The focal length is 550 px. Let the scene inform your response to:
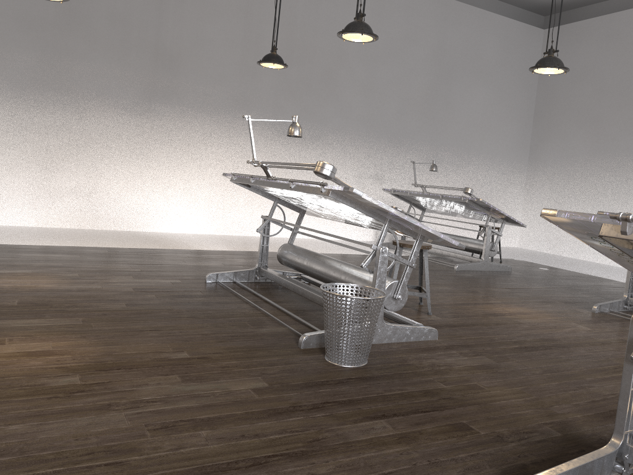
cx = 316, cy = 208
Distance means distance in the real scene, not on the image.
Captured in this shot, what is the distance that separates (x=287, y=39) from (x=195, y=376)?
21.9 ft

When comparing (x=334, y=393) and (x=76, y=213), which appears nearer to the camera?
(x=334, y=393)

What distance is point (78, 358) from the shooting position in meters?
2.53

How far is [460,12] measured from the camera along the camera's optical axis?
32.1 feet

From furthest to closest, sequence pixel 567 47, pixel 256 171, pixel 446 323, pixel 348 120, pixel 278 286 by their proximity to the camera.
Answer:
pixel 567 47 → pixel 348 120 → pixel 256 171 → pixel 278 286 → pixel 446 323

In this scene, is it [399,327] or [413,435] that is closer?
[413,435]

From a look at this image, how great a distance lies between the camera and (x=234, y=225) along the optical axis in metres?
8.12

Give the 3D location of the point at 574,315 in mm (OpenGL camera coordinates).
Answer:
(2214, -916, -4697)

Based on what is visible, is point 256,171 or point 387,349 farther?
point 256,171

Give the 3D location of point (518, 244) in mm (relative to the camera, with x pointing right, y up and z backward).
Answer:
(4078, -722, -11062)

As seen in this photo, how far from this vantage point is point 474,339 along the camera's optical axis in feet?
11.7

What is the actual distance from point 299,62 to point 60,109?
11.4ft

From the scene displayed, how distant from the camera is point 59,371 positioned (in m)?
2.35

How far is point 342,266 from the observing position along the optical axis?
12.7 ft

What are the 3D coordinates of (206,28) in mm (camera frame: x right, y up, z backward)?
(-1531, 2513, -7641)

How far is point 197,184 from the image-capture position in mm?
7788

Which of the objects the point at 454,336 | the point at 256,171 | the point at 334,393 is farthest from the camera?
the point at 256,171

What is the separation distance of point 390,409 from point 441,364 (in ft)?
2.53

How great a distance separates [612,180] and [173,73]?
743cm

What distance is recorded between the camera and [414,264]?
338 cm

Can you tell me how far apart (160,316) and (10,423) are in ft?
4.90

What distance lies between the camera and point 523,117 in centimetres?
1080

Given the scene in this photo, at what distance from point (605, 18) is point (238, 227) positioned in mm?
7447
